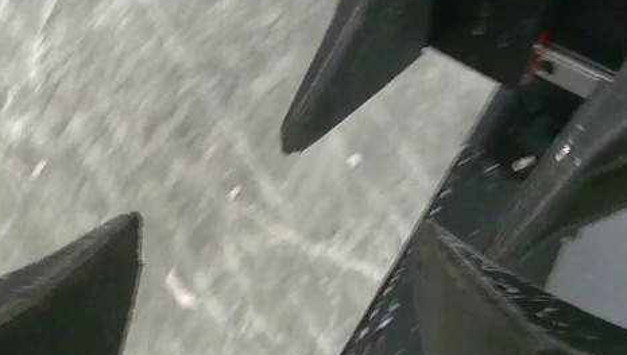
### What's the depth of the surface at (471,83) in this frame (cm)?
Approximately 55.9 cm

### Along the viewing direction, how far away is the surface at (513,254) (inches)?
Approximately 5.7 in

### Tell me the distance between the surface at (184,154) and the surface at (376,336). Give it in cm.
Approximately 20.1 cm

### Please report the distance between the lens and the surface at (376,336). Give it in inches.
Approximately 17.2 in

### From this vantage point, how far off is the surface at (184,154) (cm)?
Approximately 44.9 cm

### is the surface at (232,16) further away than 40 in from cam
No

